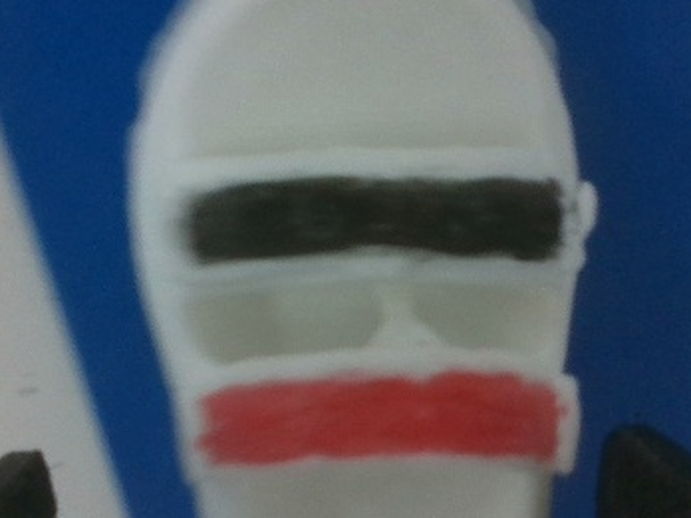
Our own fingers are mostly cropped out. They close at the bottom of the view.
fingertips to the shoe at pixel (366,300): 1.3 in.
